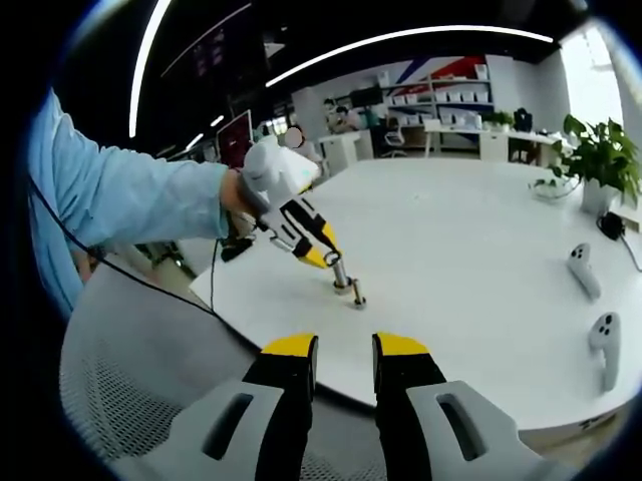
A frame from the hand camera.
Which is farther from the spot the photo was taken from, the taller threaded metal stud seen at (338, 271) or the point at (304, 102)?
point at (304, 102)
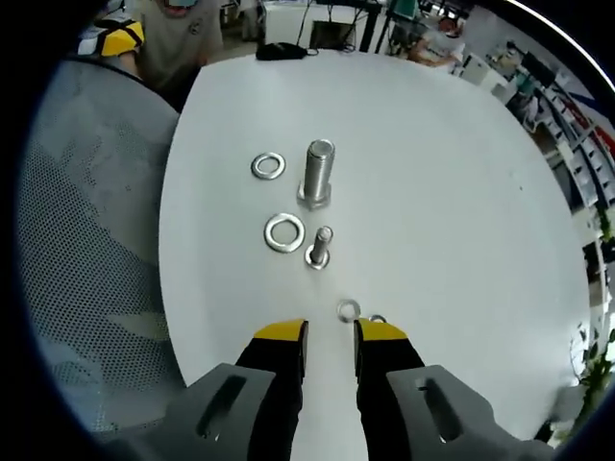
Which is farther from the spot the photo was taken from, the white table seen at (461, 192) or the small threaded stud seen at (321, 247)?
white table
